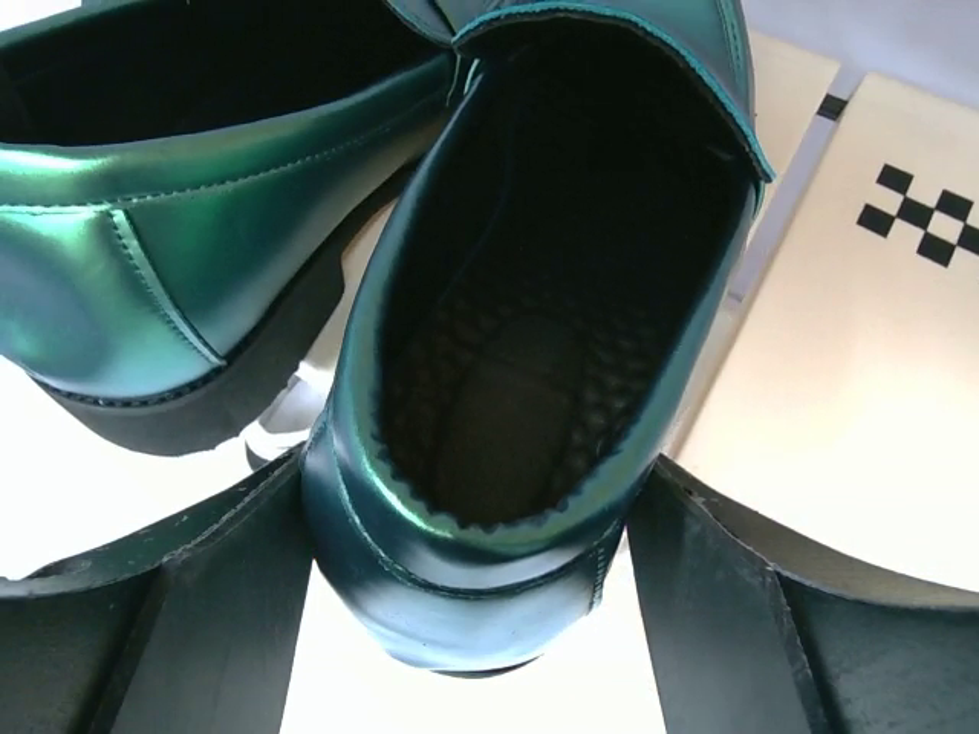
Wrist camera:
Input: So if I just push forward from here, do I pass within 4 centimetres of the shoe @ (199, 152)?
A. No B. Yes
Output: A. No
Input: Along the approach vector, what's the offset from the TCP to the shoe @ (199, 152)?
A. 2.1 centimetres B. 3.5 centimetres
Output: B. 3.5 centimetres
